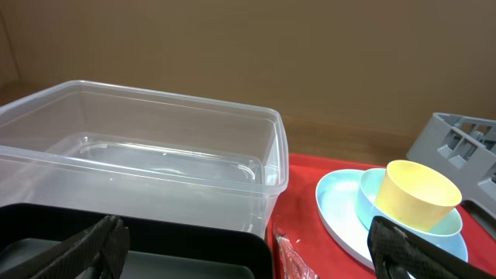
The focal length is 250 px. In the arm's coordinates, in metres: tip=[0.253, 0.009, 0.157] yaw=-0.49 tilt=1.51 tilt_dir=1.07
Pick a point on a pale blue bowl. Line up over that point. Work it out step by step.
Pale blue bowl: pixel (371, 203)
Going straight down, the gripper lands: below the image
Error right in the image: about 0.166 m
Error up in the image: about 0.158 m
Image right, in the arm's axes = (cos(yaw), sin(yaw)) = (cos(-0.49), sin(-0.49)) = (0.882, -0.471)
Image up, in the arm's axes = (-sin(yaw), cos(yaw)) = (0.471, 0.882)
Move = error right * image right + error up * image up = 0.166 * (0.882, -0.471) + 0.158 * (0.471, 0.882) = (0.221, 0.061) m
Target = tip + move = (0.253, 0.009) + (0.221, 0.061) = (0.474, 0.070) m
Distance to move = sqrt(0.221^2 + 0.061^2) = 0.229 m
Already lined up (within 0.02 m)? 0.229 >= 0.02, so no
